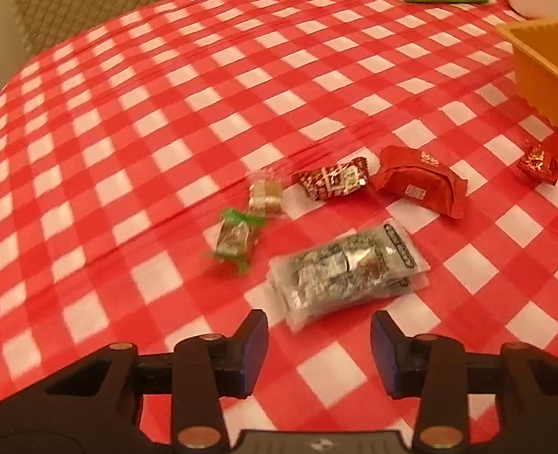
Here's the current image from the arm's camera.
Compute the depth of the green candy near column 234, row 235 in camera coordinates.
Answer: About 25.9 centimeters.
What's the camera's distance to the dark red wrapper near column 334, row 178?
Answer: About 27.6 centimeters.
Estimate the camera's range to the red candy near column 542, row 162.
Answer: About 26.4 centimeters.
